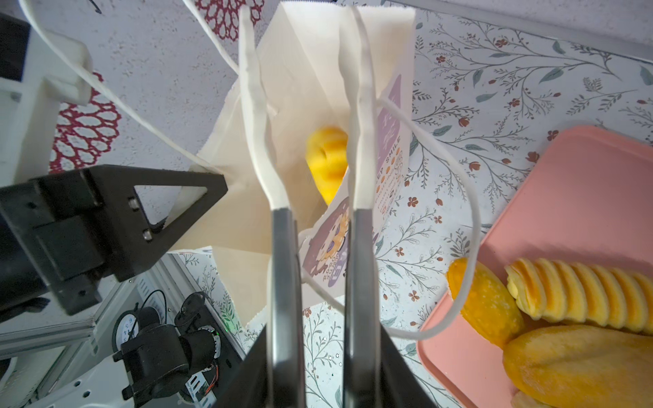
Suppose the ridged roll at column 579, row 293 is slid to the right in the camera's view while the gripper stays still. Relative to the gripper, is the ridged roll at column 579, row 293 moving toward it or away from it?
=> away from it
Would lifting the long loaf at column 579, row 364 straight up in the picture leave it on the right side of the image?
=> yes
